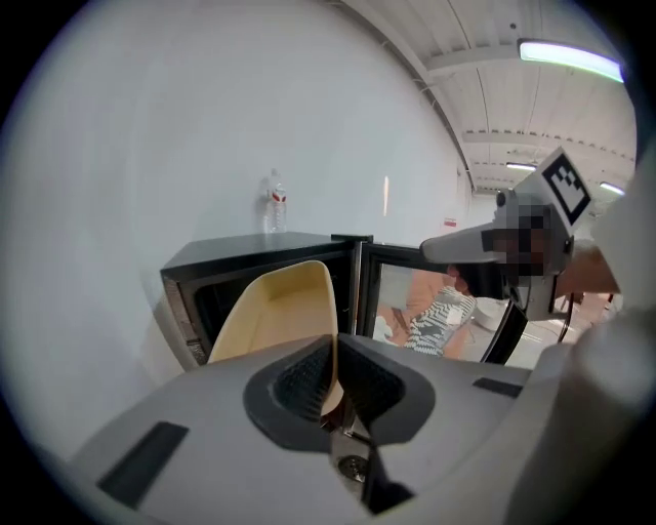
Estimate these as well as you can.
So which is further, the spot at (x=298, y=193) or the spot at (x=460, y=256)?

The spot at (x=298, y=193)

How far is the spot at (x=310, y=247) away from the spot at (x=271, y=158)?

44.9 cm

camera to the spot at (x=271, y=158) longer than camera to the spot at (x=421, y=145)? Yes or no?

No

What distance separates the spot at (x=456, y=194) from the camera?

233.2 cm

